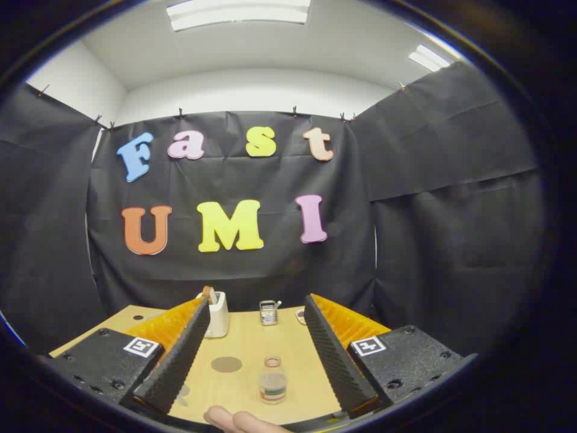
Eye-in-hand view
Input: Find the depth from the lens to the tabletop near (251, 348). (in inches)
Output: 20.6 in
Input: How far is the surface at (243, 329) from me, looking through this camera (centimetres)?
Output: 65.3 cm
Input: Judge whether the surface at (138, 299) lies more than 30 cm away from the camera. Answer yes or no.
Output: yes
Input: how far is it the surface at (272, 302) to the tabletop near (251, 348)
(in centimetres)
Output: 29.1 cm
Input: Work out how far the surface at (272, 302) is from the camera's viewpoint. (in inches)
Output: 31.5 in
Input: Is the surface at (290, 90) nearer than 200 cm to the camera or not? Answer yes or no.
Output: yes
